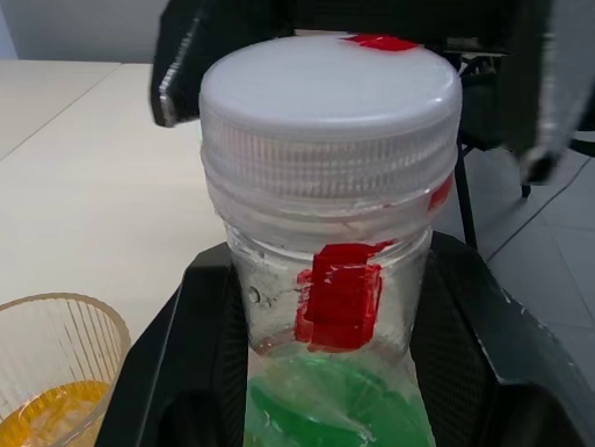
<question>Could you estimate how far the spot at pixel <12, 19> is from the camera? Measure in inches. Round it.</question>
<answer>around 31 in</answer>
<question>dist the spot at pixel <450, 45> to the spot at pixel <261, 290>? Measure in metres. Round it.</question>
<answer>around 0.08 m</answer>
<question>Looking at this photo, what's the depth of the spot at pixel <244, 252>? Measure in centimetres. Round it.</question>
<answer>around 7 cm</answer>
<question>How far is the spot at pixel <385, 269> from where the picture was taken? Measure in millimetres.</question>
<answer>around 65 mm</answer>
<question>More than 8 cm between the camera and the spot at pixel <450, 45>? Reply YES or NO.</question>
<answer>YES</answer>
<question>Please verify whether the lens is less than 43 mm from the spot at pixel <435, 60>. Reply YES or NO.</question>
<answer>NO</answer>
